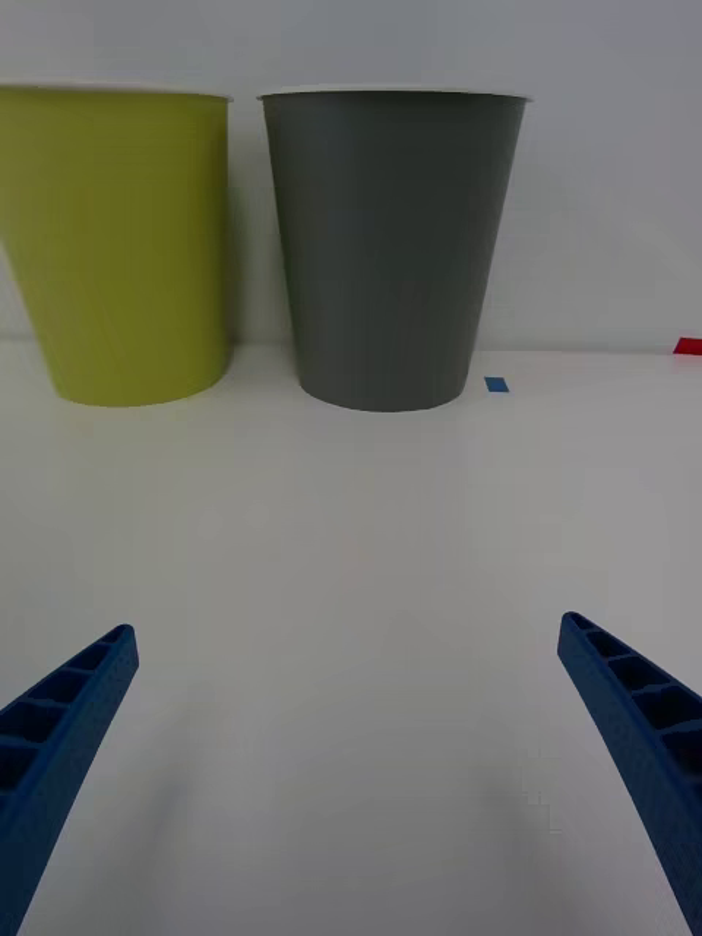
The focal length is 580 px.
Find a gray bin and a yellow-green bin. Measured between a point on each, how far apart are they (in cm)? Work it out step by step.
Gray bin: pixel (388, 236), depth: about 40.1 cm
Yellow-green bin: pixel (116, 236), depth: about 41.1 cm
Gap in the image plane: about 19.5 cm
Depth gap = 41.1 - 40.1 = 1.0 cm
Total distance = sqrt(gap in the image plane^2 + depth gap^2) = sqrt(19.5^2 + 1.0^2) = 19.5 cm
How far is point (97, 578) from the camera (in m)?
0.297
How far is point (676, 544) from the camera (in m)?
0.329
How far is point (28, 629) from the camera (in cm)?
26.5
